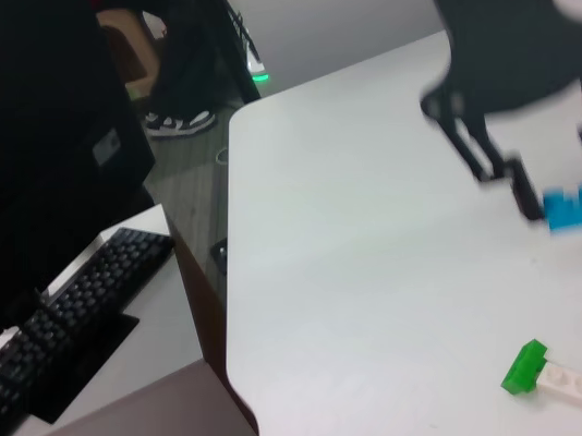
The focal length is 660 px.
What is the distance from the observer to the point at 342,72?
733mm

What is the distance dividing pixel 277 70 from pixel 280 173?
0.243 metres

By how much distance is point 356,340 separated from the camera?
455 millimetres

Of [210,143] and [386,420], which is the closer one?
[386,420]

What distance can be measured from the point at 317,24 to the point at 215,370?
439mm

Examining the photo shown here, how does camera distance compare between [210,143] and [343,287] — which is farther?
[210,143]

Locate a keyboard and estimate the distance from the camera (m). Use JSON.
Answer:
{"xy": [34, 351], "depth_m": 0.841}

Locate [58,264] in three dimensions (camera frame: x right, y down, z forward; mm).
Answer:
(-290, 58, 828)

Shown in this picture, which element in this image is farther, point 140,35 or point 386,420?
point 140,35

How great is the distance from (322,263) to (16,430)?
19.44 inches

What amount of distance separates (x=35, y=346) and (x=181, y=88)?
1659 millimetres

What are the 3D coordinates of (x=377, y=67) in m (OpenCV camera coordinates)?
(0.093, -0.163, 0.715)

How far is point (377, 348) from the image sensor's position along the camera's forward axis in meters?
0.444

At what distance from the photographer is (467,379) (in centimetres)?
40.4

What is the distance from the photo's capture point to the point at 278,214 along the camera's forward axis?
58.8 cm

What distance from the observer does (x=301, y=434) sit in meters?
0.417

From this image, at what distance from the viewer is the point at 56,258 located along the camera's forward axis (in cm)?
82.2

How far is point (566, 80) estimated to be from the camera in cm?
36.3
